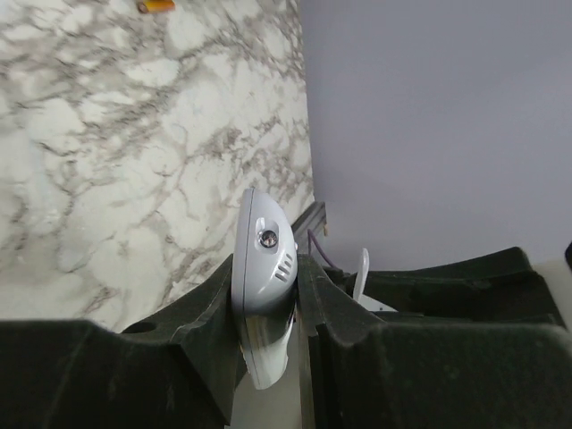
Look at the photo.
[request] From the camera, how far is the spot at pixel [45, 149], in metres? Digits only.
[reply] 0.249
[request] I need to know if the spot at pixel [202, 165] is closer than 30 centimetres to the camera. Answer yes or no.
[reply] No.
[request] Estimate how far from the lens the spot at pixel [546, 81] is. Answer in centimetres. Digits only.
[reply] 60.8
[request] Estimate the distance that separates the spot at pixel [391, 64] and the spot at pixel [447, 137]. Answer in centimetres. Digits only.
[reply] 18.2
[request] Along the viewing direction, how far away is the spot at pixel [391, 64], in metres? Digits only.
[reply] 0.685
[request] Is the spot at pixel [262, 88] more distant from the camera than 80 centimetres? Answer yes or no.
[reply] No.
